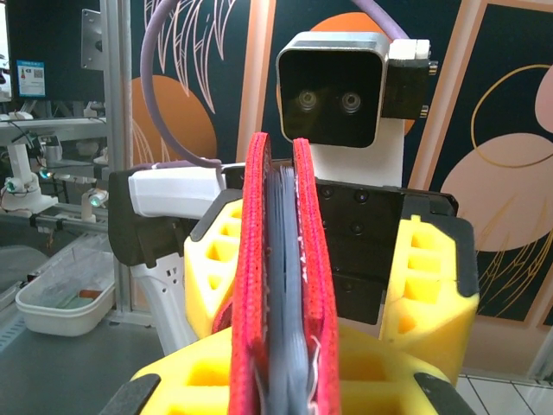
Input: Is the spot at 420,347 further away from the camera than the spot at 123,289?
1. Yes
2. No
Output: 2
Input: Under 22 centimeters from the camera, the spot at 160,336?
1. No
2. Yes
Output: 1
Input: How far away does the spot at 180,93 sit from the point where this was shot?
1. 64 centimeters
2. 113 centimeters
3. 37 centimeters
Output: 1
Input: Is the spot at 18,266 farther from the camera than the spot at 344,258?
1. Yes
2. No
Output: 1
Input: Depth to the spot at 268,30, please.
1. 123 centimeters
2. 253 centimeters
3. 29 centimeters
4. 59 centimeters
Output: 4
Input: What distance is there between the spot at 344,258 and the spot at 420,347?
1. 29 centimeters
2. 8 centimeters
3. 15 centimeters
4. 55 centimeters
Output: 2
